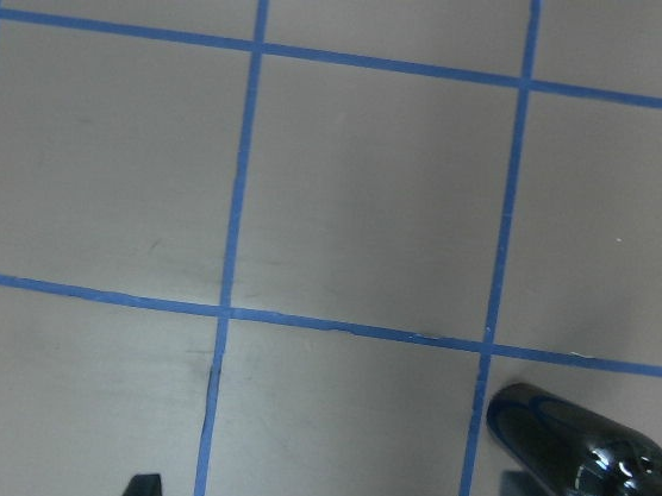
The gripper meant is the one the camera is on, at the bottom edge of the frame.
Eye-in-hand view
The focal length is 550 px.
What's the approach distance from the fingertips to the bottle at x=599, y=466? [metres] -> 0.18 metres
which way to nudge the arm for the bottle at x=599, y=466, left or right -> right
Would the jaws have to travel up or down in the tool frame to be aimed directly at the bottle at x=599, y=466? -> down
